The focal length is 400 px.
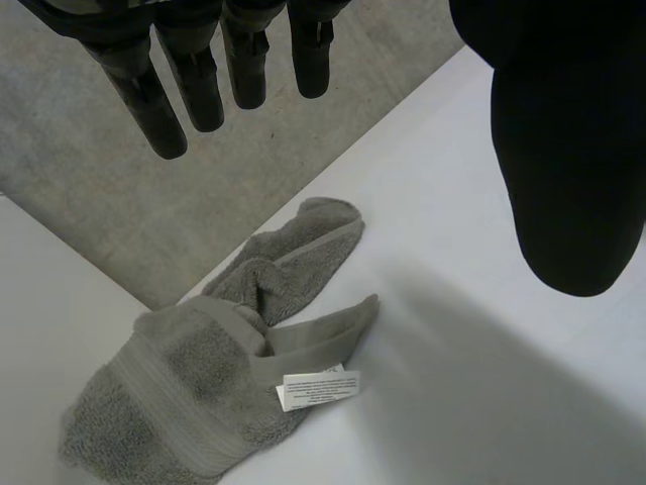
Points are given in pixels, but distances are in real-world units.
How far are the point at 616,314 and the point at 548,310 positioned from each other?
0.03 metres

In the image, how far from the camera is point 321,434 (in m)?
0.24

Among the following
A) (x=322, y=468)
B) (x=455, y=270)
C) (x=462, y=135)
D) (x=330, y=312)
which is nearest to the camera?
(x=322, y=468)

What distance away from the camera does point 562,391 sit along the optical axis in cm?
16.4

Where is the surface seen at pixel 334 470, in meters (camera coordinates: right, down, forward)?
(0.006, 0.121, 0.212)

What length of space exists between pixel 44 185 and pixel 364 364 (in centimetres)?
59.5

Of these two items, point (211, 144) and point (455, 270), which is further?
point (211, 144)

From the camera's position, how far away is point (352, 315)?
29.1 centimetres

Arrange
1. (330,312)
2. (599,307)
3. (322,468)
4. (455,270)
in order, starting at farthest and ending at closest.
(330,312), (455,270), (322,468), (599,307)

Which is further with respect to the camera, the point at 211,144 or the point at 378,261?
the point at 211,144

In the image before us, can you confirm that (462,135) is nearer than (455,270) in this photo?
No

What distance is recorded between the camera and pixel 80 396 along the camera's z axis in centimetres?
29.9

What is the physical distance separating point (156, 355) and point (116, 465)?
0.266 feet

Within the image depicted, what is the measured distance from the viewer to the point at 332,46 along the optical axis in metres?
0.63

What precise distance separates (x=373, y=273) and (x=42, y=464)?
0.34 metres

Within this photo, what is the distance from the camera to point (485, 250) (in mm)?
258

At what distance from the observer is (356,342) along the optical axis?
0.896ft

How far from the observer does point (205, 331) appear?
33.5 centimetres

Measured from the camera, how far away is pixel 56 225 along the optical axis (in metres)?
0.62

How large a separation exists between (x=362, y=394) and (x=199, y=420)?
5.14 inches

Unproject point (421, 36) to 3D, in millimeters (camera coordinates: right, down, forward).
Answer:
(161, -344, 649)

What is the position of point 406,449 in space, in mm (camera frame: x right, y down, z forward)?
(40, 100, 193)

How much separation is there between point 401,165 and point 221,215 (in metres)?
0.35
